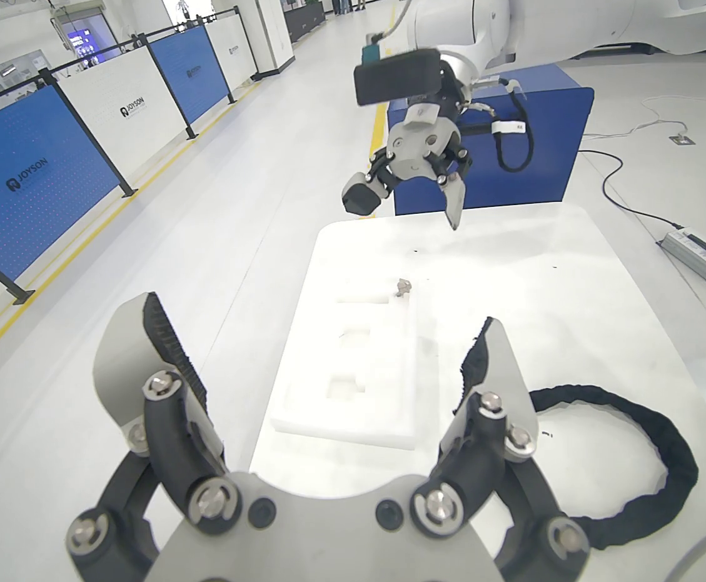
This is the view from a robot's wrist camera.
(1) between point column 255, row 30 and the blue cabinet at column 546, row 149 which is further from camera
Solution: Point column 255, row 30 is the more distant one.
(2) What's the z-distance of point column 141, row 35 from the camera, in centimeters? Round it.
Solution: The camera is 314 cm from point column 141, row 35.
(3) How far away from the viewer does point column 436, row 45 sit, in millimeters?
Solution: Estimated at 338 mm.
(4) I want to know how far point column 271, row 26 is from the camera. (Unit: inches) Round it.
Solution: I'd estimate 203 in.
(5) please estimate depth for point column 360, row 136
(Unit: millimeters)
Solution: Roughly 2794 mm from the viewpoint.
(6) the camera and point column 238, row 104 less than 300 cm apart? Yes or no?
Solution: no
